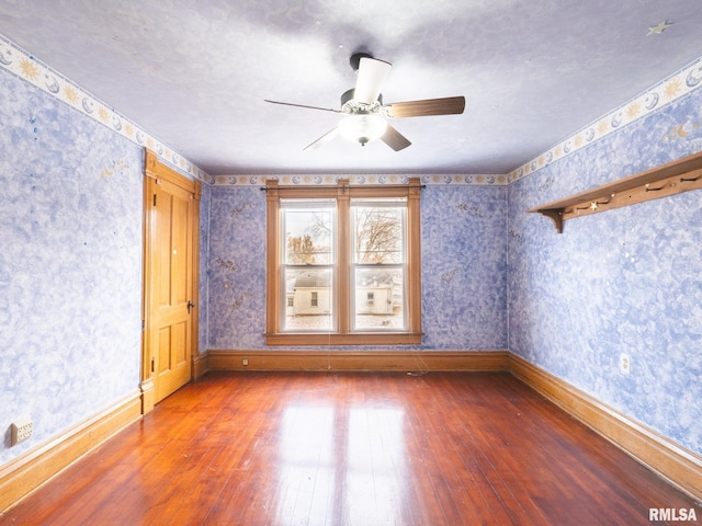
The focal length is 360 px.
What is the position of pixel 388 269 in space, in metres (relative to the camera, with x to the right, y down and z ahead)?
(0.49, 0.08, 4.69)

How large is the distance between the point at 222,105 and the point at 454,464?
300 centimetres

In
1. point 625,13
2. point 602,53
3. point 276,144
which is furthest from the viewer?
point 276,144

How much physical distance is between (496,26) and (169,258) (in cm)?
343

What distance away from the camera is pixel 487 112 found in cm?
279

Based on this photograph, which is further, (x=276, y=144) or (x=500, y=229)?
(x=500, y=229)

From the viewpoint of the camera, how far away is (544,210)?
3.38 metres

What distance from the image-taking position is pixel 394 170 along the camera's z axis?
4.46 meters

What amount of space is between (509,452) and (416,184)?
3108 millimetres

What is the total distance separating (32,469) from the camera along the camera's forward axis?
83.3 inches

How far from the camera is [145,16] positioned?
174 centimetres

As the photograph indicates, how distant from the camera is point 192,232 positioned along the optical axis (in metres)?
4.20

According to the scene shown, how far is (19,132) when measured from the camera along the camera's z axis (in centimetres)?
205

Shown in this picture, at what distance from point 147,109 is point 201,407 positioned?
8.59 ft

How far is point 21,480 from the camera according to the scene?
80.5 inches

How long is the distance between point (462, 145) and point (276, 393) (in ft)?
10.3

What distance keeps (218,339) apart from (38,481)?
2.49 metres

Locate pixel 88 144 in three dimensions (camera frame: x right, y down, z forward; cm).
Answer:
(-188, -85, 259)

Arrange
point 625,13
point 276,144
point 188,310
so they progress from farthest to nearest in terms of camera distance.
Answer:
point 188,310 > point 276,144 > point 625,13

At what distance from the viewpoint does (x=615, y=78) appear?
2307mm

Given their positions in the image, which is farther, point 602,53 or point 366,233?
point 366,233

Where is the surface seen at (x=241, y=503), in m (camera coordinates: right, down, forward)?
(-0.60, 1.33, 2.00)

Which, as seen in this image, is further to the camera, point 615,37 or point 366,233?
point 366,233
